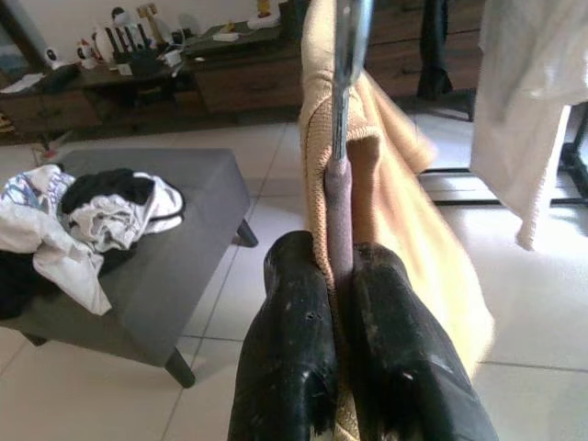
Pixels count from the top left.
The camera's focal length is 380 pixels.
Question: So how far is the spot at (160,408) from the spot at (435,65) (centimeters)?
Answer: 95.6

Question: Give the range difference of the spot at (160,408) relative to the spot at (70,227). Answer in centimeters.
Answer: 15.9

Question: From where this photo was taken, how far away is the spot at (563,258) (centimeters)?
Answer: 90.7

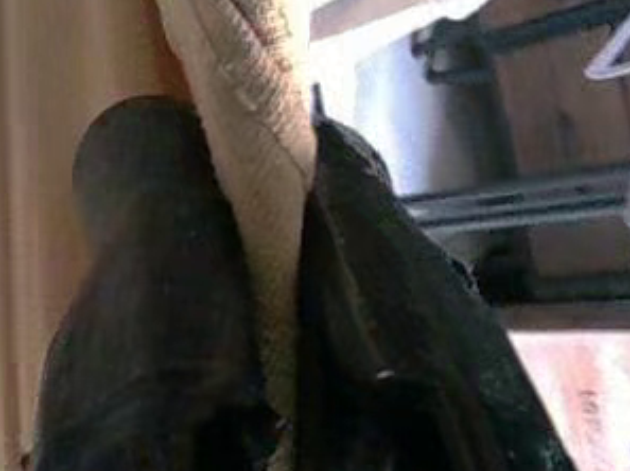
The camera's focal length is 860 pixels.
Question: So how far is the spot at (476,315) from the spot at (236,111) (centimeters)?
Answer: 2.5

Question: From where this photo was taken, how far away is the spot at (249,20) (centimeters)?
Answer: 6.5

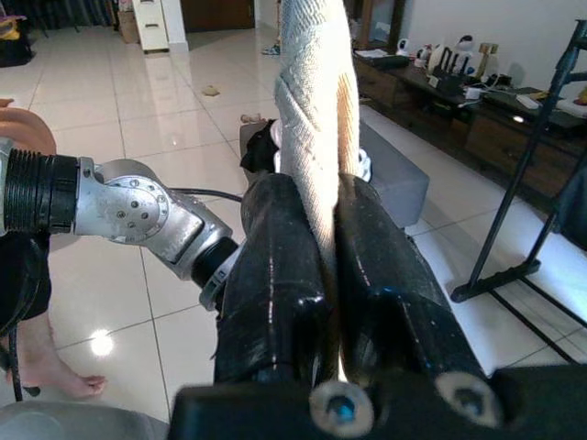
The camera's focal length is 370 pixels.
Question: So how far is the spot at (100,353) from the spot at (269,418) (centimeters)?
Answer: 109.6

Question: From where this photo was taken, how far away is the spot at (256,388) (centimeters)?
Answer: 5.3

